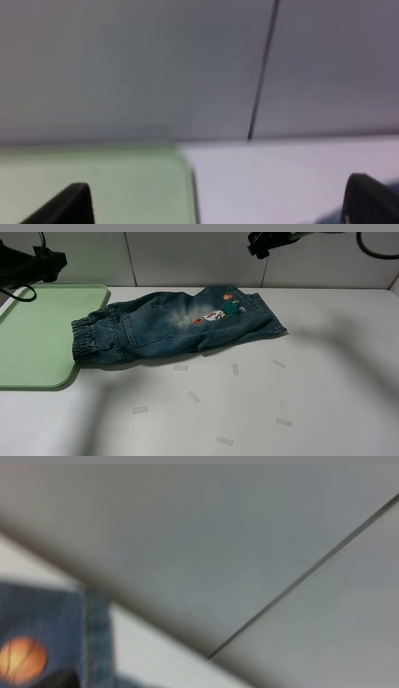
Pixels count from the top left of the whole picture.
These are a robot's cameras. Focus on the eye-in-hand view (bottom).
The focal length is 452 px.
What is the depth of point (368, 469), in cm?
20.4
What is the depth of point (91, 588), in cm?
35.8
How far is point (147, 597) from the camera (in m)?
0.354
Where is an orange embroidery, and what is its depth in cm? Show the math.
Position in the image: (21, 658)
Opposite edges: (23, 637), (23, 683)
Span in the image = 683 - 637 = 46 px
Real span ≈ 3.1 cm
Depth = focal length · real span / span in the image = 452 · 3.1 / 46 = 30.5 cm
